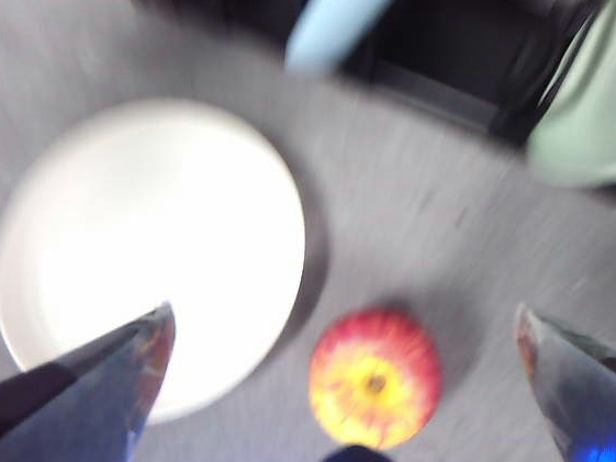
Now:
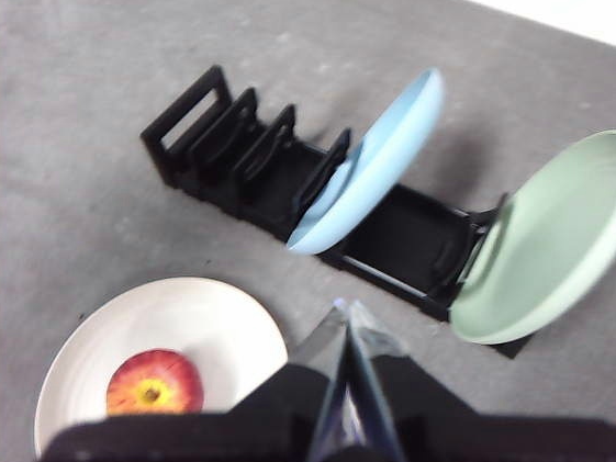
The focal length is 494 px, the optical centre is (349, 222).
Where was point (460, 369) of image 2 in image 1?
[538, 221]
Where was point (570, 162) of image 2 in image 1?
out of view
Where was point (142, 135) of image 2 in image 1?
out of view
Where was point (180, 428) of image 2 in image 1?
on the gripper
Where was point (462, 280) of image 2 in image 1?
[550, 95]
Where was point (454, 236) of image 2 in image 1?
[538, 34]
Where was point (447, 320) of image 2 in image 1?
[523, 156]
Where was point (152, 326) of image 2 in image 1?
[128, 172]
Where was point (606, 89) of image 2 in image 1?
out of view
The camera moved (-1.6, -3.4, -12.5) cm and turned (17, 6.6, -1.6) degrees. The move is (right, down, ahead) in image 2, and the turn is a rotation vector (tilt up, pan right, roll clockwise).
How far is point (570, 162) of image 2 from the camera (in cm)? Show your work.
In image 1: out of view, so can't triangulate
Depth ≈ 42.8 cm
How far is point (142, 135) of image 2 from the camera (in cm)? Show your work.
In image 1: out of view, so can't triangulate
Depth ≈ 48.4 cm
